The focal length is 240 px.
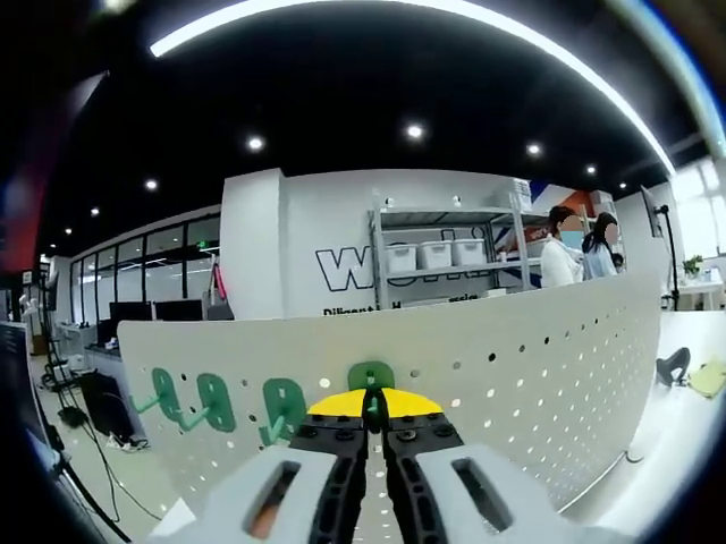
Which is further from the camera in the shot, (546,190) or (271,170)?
(546,190)

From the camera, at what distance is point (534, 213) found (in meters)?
2.23

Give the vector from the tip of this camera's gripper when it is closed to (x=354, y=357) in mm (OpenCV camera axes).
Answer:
(-5, -7, 1)

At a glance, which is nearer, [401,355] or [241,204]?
[401,355]

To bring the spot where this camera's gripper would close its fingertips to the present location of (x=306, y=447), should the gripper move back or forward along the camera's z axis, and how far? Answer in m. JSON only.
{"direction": "back", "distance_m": 0.067}

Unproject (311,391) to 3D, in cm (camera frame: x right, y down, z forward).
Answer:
(-3.3, 6.5, 12.3)

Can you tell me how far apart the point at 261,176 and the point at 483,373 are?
2766 millimetres

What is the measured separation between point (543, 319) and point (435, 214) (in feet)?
7.23

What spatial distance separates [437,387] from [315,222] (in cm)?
260.4

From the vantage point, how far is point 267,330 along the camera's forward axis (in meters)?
0.12

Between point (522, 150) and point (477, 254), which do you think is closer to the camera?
point (477, 254)

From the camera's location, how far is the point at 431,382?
12.7 cm

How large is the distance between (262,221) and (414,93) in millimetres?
2020

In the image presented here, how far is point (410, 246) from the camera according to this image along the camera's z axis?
205.2 cm

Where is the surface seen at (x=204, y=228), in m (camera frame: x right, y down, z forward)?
(-2.441, -0.726, 2.902)

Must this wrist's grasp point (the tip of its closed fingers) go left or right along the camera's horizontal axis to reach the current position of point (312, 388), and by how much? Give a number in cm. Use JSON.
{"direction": "left", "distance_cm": 3.0}

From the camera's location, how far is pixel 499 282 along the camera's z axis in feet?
8.59

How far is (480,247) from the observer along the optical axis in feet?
6.71

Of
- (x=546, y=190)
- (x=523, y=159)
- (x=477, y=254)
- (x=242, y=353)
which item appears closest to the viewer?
(x=242, y=353)

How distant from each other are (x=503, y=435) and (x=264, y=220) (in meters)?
2.53

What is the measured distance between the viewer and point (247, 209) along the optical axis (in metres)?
2.25

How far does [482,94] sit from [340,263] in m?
2.41

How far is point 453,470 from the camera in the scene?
43 mm

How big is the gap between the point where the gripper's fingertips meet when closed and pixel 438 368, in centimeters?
4.3

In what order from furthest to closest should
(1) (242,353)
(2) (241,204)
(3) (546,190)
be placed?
(3) (546,190) → (2) (241,204) → (1) (242,353)

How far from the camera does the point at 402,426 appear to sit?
0.07 m

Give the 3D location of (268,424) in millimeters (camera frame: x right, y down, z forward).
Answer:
(-63, 92, 119)
